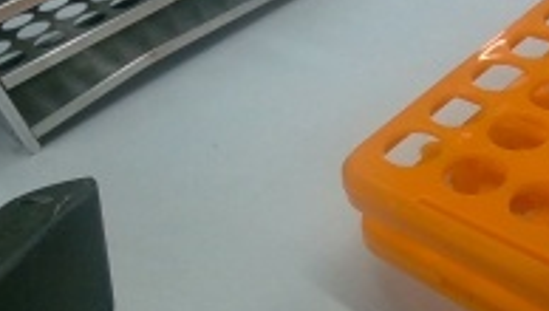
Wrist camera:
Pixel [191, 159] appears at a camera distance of 29.8 cm.
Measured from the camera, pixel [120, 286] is 24.1 cm away.
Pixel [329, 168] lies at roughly 26.7 cm from the camera.
